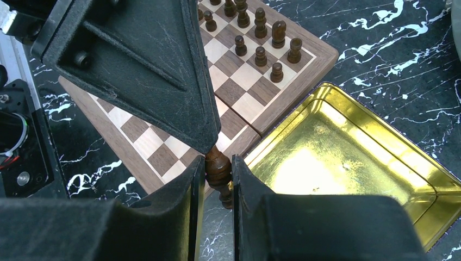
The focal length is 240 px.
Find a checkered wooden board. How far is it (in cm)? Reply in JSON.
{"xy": [261, 100], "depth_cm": 28.9}
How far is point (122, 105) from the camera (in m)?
0.11
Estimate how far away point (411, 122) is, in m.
0.28
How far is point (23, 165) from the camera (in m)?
0.35
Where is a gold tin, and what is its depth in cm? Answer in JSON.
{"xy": [333, 151], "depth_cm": 27.8}
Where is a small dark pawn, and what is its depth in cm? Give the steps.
Pixel: (241, 47)
Opposite edges: (241, 35), (241, 56)
Size in the image = 56 - 35 = 21 px
Physical size ≈ 2.8 cm
Distance = focal length · physical size / size in the image = 240 · 2.8 / 21 = 32.0 cm
